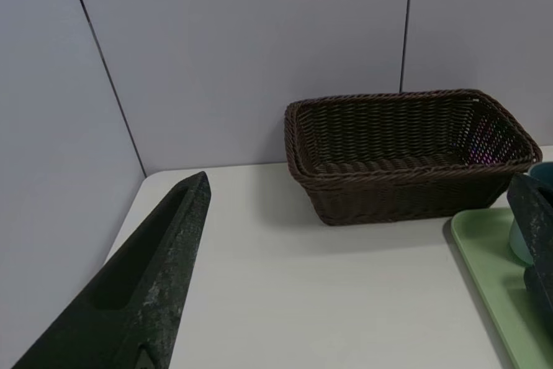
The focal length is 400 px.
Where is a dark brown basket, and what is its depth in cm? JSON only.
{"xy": [401, 154], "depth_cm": 62.1}
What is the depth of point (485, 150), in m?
0.562
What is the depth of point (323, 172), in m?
0.594
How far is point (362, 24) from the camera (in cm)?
52.1
